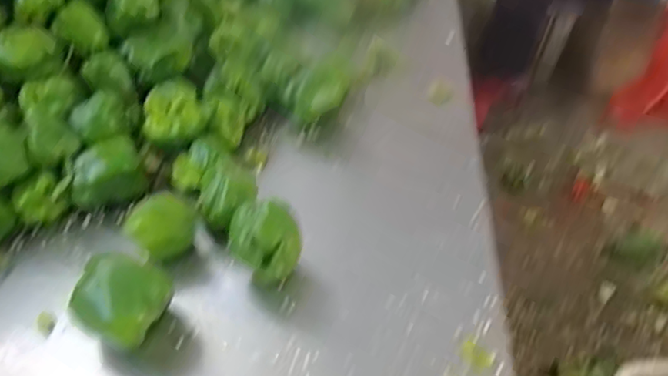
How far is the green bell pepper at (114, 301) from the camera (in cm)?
66.2
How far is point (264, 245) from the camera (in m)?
0.69
